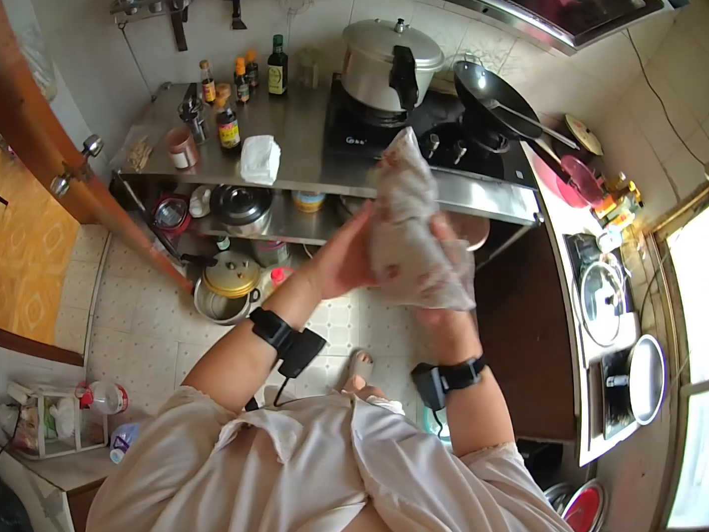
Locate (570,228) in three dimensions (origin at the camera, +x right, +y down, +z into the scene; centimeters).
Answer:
(83.4, -13.7, 95.9)

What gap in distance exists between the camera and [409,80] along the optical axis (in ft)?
1.91

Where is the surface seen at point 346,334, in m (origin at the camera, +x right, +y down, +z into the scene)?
(-0.039, 0.338, 1.484)

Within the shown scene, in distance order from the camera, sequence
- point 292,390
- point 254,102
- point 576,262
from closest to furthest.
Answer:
point 576,262, point 254,102, point 292,390

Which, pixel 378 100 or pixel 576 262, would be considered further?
pixel 576 262

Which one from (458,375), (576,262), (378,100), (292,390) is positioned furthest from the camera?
(292,390)

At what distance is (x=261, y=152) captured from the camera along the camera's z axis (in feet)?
2.52

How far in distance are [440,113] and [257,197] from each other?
0.85 m

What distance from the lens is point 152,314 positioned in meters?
1.29

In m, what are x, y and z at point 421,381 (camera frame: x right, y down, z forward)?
(0.092, 0.157, 0.391)

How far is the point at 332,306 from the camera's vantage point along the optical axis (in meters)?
1.52

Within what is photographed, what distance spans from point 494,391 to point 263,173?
2.403ft

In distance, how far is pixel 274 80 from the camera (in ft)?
2.88

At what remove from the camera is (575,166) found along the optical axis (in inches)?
40.71

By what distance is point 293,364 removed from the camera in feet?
1.24

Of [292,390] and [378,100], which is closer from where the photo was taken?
[378,100]

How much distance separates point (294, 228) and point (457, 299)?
995mm

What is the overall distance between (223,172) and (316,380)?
101.9 cm

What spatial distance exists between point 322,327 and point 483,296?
76.3cm

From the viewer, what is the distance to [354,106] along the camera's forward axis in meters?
0.86

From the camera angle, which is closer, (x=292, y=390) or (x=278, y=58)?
(x=278, y=58)

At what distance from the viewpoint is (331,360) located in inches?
56.44

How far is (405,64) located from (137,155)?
2.703 ft
